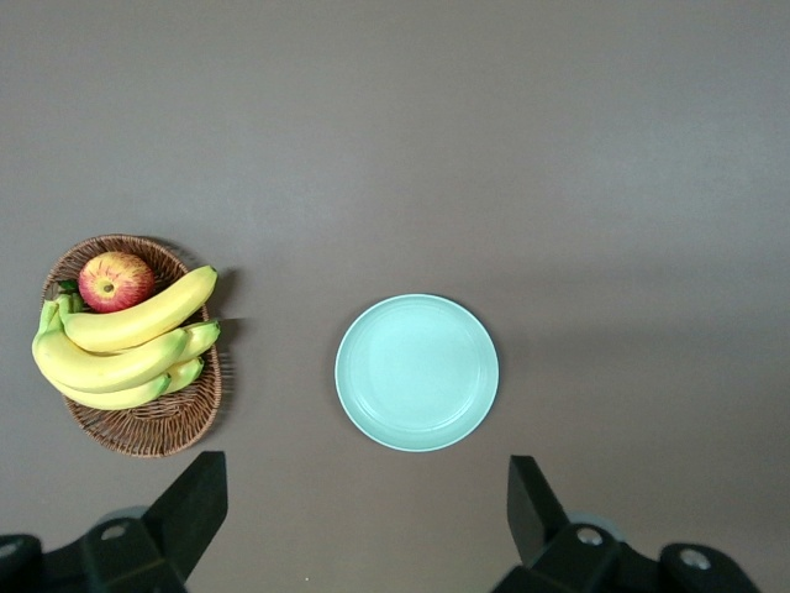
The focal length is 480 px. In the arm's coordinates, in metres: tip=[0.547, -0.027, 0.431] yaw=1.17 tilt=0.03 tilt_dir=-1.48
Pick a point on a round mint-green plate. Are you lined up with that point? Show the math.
Round mint-green plate: at (415, 365)
Where the gripper would land: (399, 317)
Gap right in the picture: about 0.018 m
Gap up in the picture: about -0.062 m
Picture right, in the arm's axes = (cos(yaw), sin(yaw)) = (cos(1.17), sin(1.17)) = (0.390, 0.921)
Picture up, in the arm's axes = (-sin(yaw), cos(yaw)) = (-0.921, 0.390)
Move = gap right * picture right + gap up * picture up = 0.018 * (0.390, 0.921) + (-0.062) * (-0.921, 0.390) = (0.064, -0.008) m
Target = tip + move = (0.547, -0.027) + (0.064, -0.008) = (0.611, -0.035) m
Distance to move = sqrt(0.064^2 + (-0.008)^2) = 0.064 m
Lined up (within 0.02 m)? 0.064 >= 0.02, so no
